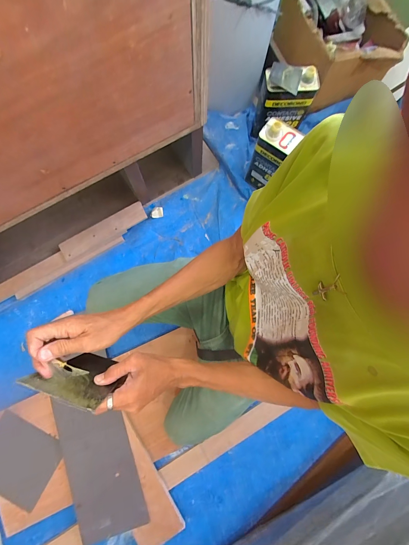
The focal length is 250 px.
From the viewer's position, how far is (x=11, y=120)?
1.395ft

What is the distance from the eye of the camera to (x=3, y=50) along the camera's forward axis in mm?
345

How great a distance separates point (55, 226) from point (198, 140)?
58.7cm

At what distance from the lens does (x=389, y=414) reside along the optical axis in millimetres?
222

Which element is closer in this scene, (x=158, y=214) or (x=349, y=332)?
(x=349, y=332)

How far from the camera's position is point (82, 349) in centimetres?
34.4

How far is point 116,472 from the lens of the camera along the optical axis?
2.459ft

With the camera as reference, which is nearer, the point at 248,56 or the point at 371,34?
the point at 248,56

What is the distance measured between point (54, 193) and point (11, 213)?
11.0 centimetres

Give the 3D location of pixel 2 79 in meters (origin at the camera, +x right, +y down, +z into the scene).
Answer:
(-0.302, -0.290, 0.371)

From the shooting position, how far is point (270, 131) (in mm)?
771

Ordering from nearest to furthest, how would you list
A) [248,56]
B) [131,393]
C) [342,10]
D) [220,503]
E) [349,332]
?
[349,332] → [131,393] → [220,503] → [248,56] → [342,10]

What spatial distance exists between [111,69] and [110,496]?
42.11 inches

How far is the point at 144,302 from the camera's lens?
15.70 inches

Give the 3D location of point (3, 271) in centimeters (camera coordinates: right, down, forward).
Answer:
(-72.5, -0.4, 89.3)

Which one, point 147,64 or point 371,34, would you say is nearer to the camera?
point 147,64

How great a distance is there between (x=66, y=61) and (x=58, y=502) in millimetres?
1118

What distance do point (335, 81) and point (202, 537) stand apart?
5.295 ft

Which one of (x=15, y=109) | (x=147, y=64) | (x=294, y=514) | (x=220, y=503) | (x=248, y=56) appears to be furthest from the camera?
(x=248, y=56)

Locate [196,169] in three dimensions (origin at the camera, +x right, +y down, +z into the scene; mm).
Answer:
(-31, -377, 905)

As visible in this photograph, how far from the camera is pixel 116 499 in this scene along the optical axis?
0.73 m

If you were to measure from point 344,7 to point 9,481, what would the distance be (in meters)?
2.09

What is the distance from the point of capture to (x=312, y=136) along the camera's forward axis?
0.27 meters
